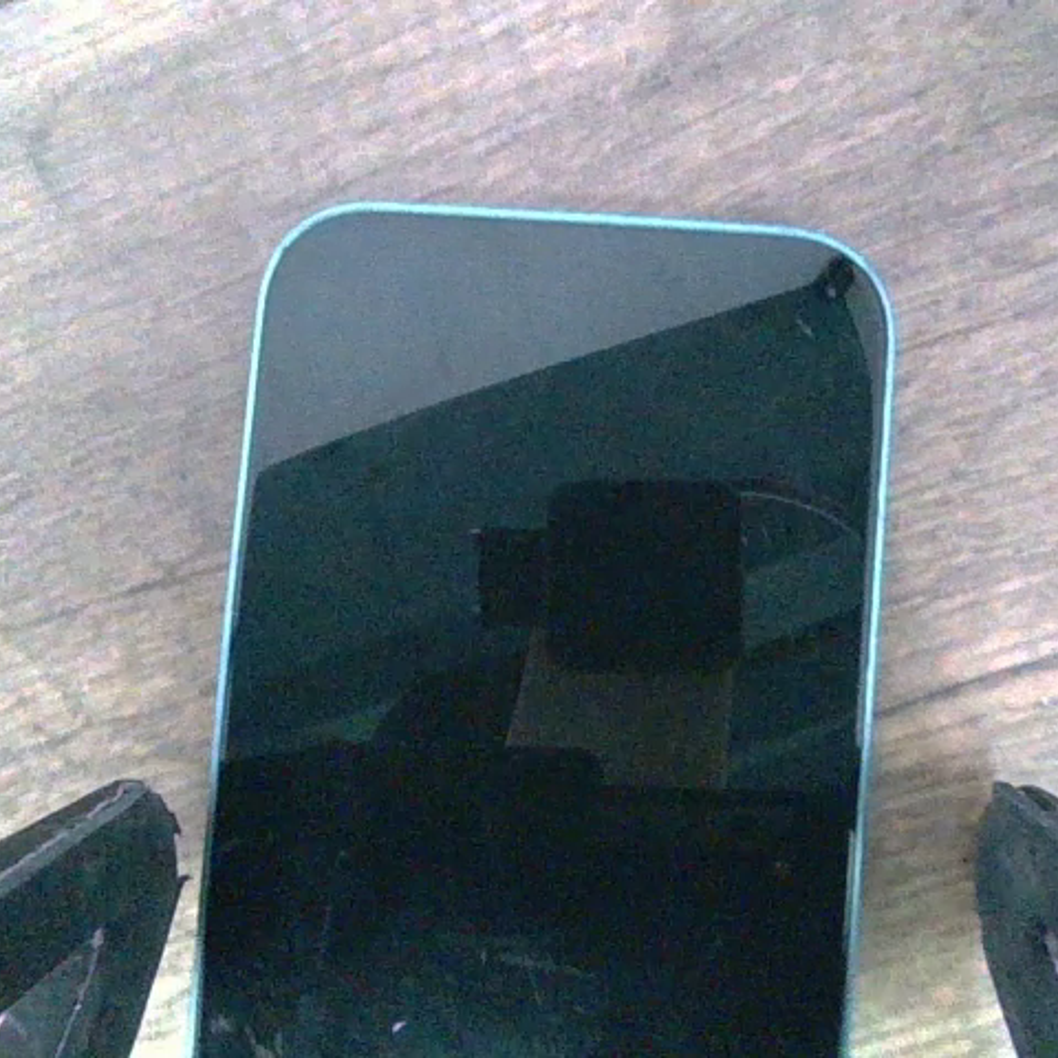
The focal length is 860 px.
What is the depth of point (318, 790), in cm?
9.8
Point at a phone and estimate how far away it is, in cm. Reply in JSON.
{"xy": [552, 651], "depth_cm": 9.7}
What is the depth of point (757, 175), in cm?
10.3
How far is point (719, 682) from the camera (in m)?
0.096
